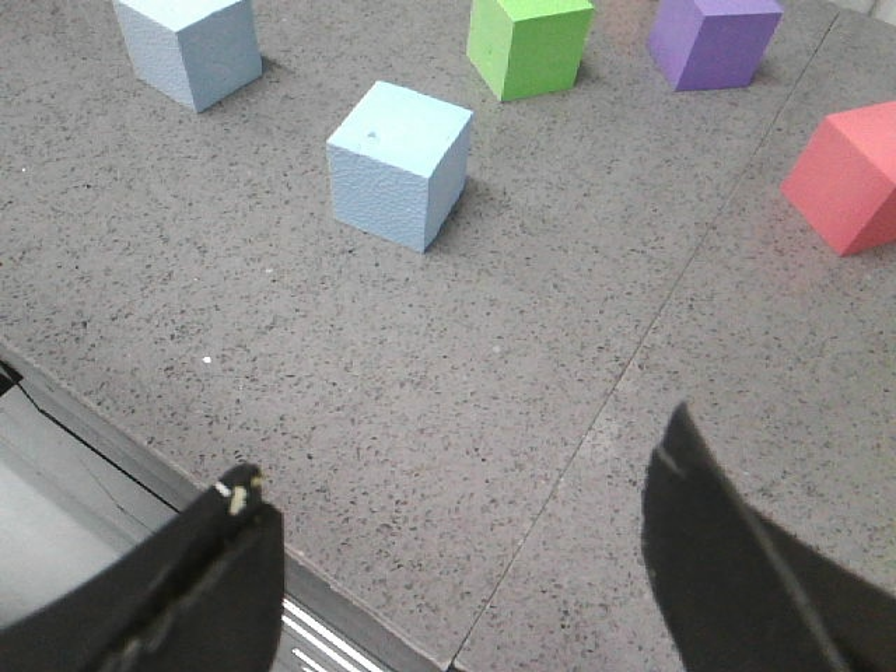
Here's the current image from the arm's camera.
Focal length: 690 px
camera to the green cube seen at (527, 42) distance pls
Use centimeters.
45.7
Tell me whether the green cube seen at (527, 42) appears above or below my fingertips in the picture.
above
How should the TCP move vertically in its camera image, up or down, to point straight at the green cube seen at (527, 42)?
up
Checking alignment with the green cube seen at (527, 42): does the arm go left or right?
right
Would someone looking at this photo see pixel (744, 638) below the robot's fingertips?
yes
